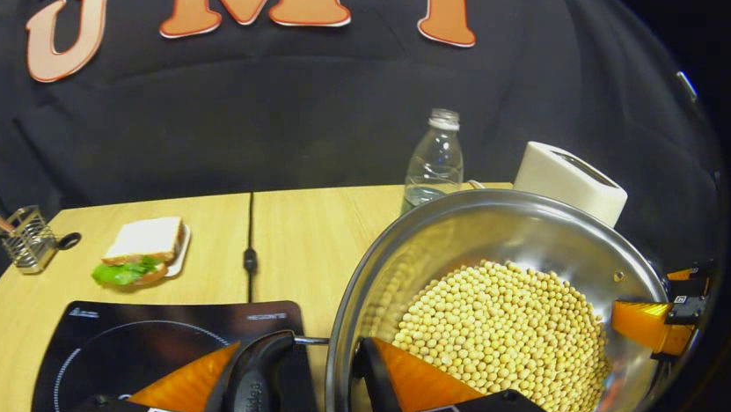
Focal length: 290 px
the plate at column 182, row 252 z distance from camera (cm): 30.3
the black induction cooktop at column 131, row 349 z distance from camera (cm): 14.2
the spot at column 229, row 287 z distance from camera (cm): 27.8
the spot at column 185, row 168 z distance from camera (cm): 47.7
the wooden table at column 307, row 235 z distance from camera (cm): 39.0
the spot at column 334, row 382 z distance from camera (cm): 8.9
